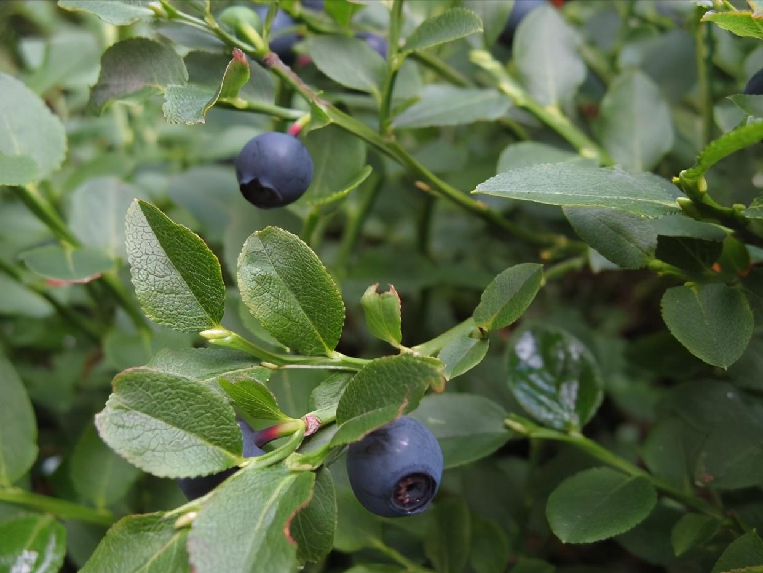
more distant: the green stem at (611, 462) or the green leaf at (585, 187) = The green stem.
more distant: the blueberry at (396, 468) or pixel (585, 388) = Pixel (585, 388).
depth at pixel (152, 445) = 8.1 centimetres.
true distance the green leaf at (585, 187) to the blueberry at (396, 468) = 2.8 centimetres.
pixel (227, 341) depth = 9.0 centimetres.
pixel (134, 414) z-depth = 8.1 centimetres.
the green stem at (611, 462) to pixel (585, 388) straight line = 1.2 centimetres.
